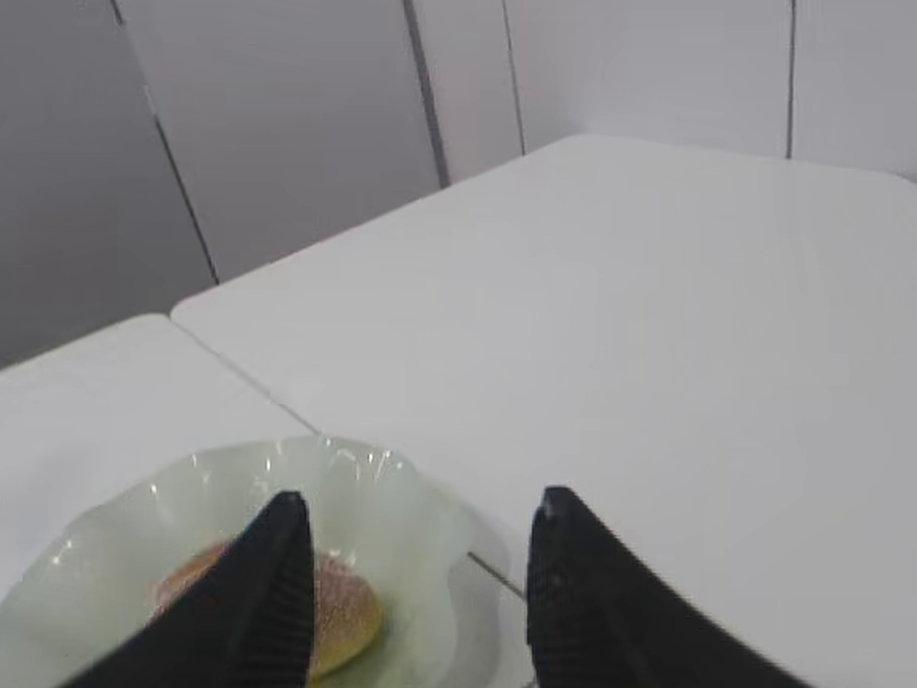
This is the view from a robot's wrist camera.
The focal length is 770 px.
remaining stroke from the fingertips to the bread at x=330, y=606 = 16.4 cm
the bread at x=330, y=606 left or right of hand = left
